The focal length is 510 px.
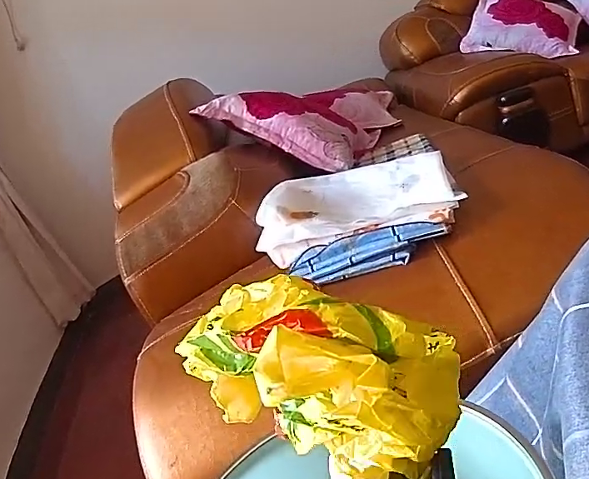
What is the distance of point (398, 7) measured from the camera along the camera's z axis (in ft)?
8.06

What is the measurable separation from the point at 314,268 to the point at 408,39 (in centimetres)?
172.1

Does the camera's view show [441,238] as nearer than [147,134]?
Yes

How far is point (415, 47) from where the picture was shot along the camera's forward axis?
2208 millimetres

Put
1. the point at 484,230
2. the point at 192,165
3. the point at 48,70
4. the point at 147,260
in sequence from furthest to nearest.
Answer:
the point at 48,70
the point at 192,165
the point at 147,260
the point at 484,230

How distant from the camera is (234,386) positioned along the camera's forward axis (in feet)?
0.51

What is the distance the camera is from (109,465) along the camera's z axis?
4.953 ft

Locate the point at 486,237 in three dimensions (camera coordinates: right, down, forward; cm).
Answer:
(32.1, -1.0, 83.0)

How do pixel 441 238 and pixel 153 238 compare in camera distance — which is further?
pixel 153 238

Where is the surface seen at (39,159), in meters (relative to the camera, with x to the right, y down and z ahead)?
(-1.346, -0.464, 2.441)

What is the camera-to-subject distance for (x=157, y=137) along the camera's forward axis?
1404 mm

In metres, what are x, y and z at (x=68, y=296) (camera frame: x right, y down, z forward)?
(-1.167, 0.236, 2.447)

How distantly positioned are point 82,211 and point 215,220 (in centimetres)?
169.9

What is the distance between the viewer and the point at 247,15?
240.6 centimetres

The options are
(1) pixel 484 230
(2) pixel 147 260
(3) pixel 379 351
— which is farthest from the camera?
(2) pixel 147 260

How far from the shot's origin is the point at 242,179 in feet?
4.01

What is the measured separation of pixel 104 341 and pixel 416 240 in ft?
6.29

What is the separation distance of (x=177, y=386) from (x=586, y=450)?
2.568 ft

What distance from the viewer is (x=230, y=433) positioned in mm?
769

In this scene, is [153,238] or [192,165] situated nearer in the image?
[153,238]

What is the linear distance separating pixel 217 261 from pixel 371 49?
1796 millimetres

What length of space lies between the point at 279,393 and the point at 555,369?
0.642ft

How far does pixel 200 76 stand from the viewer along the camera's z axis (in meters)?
2.47
